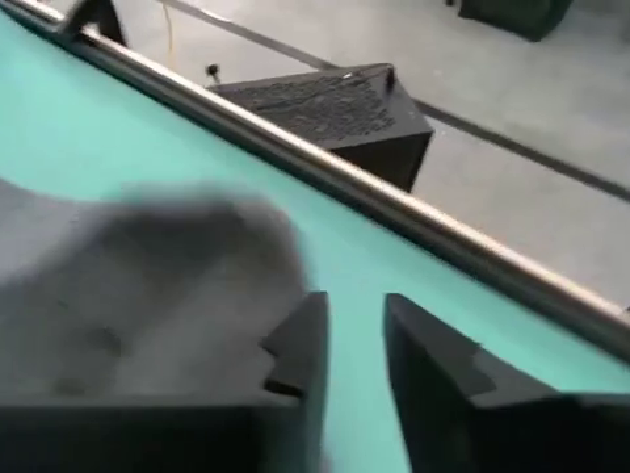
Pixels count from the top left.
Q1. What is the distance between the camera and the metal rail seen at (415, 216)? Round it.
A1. Approximately 35 centimetres.

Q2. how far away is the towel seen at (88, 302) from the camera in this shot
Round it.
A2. Approximately 31 centimetres.

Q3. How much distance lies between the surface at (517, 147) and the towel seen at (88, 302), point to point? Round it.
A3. Approximately 194 centimetres.

